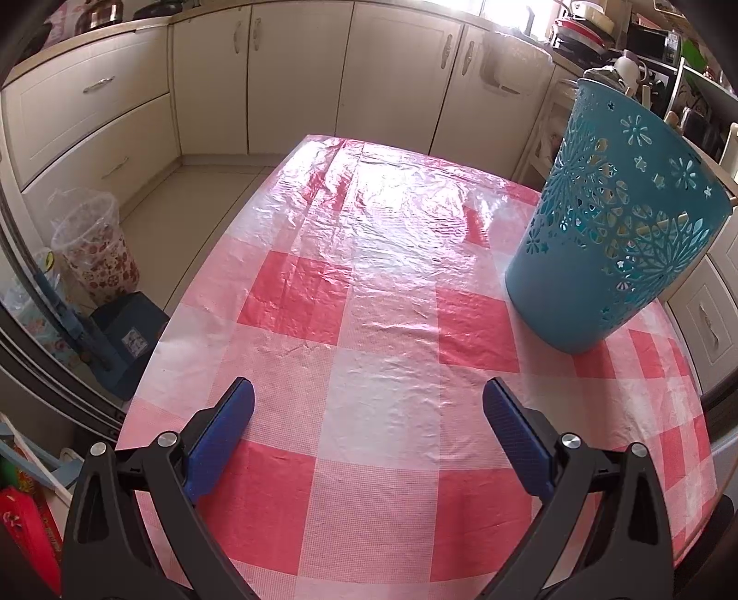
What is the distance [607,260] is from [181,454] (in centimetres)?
19.8

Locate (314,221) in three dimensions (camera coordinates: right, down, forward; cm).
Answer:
(-3.8, -5.6, 19.8)

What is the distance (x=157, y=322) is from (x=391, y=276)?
2.130ft

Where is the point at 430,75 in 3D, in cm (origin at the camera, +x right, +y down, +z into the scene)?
(21.8, -77.3, 73.9)

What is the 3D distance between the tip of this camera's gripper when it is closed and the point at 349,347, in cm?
1.8

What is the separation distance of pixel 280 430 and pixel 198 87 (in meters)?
1.284

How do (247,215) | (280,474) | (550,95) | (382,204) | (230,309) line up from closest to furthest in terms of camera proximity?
1. (280,474)
2. (230,309)
3. (247,215)
4. (382,204)
5. (550,95)

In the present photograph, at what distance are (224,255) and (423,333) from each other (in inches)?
5.06

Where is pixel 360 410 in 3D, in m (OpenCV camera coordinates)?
(-0.003, 0.050, 0.122)

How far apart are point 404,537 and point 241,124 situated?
1.268m

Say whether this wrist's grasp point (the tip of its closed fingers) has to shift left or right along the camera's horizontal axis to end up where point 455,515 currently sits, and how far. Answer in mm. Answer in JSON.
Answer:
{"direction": "right", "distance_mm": 39}

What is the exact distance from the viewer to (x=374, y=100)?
83.9 cm

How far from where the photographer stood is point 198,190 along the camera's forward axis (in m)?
0.941

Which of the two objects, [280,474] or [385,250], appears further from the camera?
[385,250]

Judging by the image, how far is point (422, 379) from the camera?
13.8 centimetres

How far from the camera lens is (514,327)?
0.560 feet

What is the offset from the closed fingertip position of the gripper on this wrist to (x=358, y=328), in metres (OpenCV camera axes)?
(-0.004, -0.020, 0.020)

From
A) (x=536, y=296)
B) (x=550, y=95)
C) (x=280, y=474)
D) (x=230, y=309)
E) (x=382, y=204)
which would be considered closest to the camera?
(x=280, y=474)

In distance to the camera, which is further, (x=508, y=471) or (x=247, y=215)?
(x=247, y=215)

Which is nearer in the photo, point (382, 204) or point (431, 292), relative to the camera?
point (431, 292)

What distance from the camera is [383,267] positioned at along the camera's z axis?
18.2cm

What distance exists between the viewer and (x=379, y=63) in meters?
0.724

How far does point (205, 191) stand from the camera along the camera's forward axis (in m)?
0.939

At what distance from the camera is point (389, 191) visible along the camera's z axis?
0.246 meters

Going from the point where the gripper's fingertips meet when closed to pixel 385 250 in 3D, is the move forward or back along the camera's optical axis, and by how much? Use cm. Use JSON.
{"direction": "forward", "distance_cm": 6.2}

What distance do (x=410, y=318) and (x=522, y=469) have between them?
10.4 cm

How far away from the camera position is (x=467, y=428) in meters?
0.124
